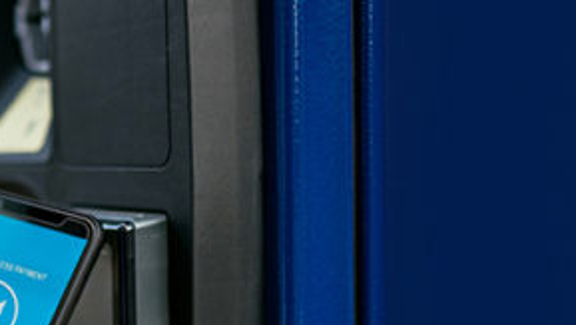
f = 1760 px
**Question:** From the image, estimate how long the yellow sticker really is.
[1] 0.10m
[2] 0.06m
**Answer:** 2

